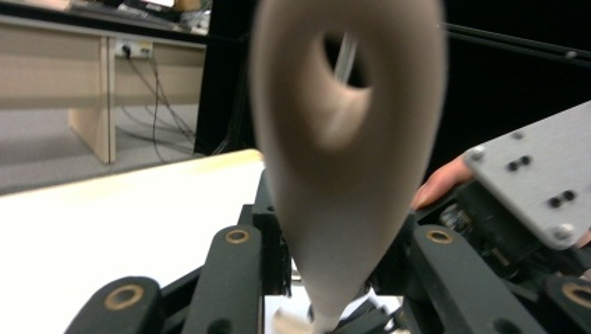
When point (x=510, y=28) and point (x=576, y=226) are compared by distance to the camera, the closer is point (x=576, y=226).
Of the two, point (x=201, y=259) and point (x=464, y=42), the one nearest the camera is point (x=201, y=259).
Of point (x=533, y=70) and point (x=193, y=43), the one in front from the camera's view is point (x=533, y=70).
Between point (x=193, y=43) and point (x=510, y=28), the distance is 106.4 centimetres.
Point (x=201, y=41) lies at roughly 121.2 centimetres from the camera.
